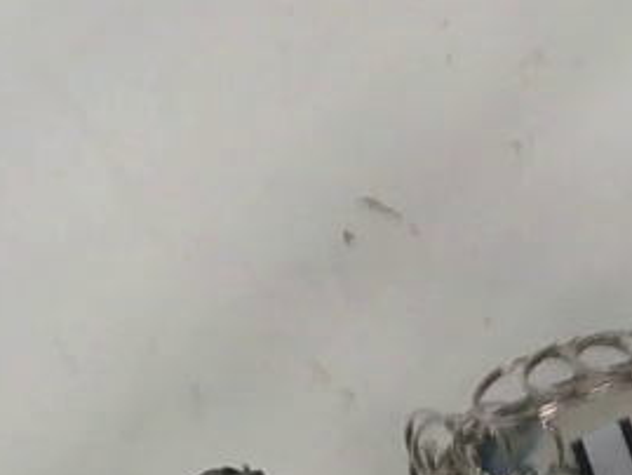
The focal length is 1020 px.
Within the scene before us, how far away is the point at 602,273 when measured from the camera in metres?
0.35

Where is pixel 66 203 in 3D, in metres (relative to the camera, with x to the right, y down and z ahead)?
(-0.090, -0.011, 0.403)

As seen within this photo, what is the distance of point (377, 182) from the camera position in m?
0.39

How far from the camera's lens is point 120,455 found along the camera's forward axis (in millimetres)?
352

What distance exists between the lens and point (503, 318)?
1.151ft

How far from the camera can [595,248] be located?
1.173 ft

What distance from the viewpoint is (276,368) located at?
0.36m

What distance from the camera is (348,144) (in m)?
0.40

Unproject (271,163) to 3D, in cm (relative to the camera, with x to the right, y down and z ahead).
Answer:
(-1.5, -2.7, 39.7)

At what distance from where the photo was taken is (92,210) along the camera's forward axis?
0.40 meters

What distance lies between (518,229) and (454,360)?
0.06m

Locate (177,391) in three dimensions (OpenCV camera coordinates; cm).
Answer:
(-4.7, 5.4, 36.0)

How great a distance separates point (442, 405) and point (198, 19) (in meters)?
0.19

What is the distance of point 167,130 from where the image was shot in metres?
0.41

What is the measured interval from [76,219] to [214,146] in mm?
58

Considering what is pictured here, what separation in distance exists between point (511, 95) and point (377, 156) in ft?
0.19
